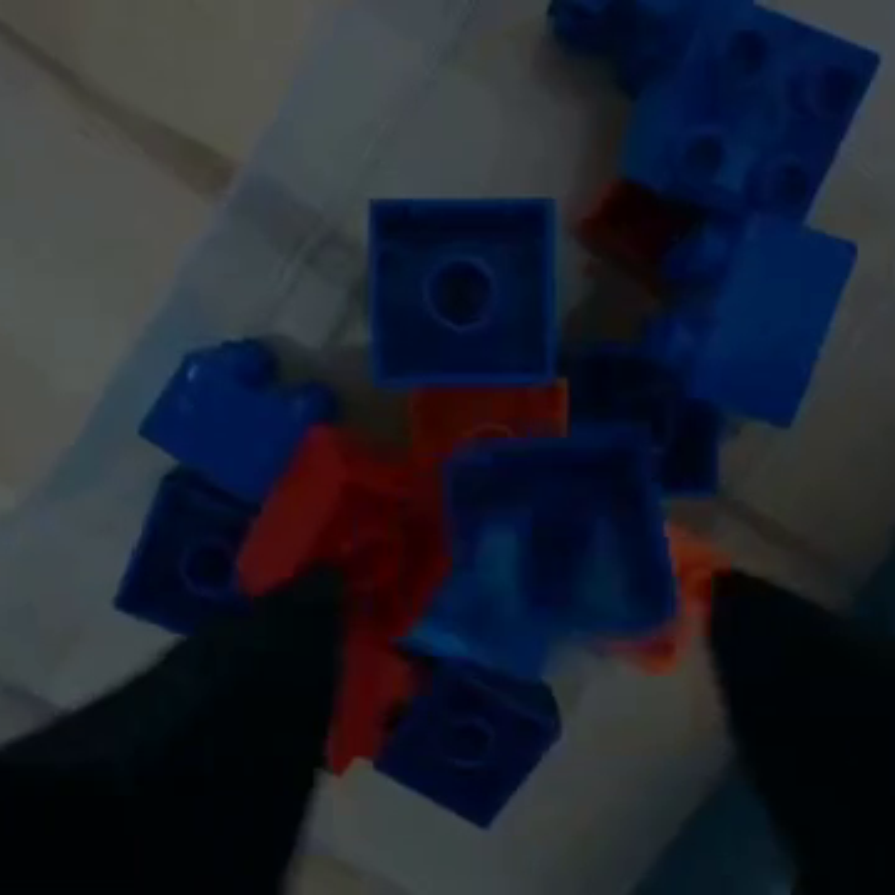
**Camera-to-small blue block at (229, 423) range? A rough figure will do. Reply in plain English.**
The depth of the small blue block at (229, 423) is 16cm.

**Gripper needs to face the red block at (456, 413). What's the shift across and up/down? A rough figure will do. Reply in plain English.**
To line the gripper up with the red block at (456, 413), it should move 1cm to the left and 1cm up.

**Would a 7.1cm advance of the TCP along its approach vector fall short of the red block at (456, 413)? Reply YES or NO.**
NO

